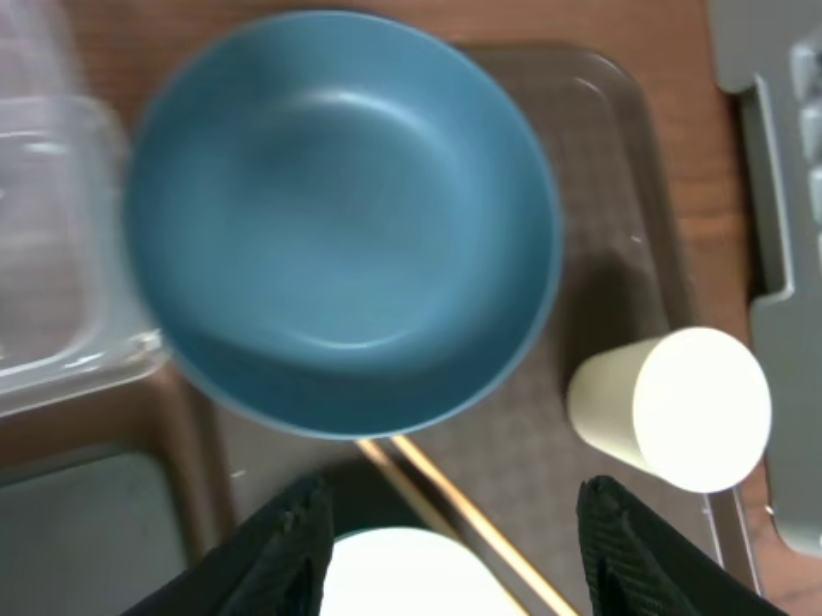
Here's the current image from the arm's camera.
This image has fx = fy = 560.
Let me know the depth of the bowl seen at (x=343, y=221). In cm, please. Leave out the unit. 30.0
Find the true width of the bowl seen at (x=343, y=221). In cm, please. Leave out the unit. 19.9
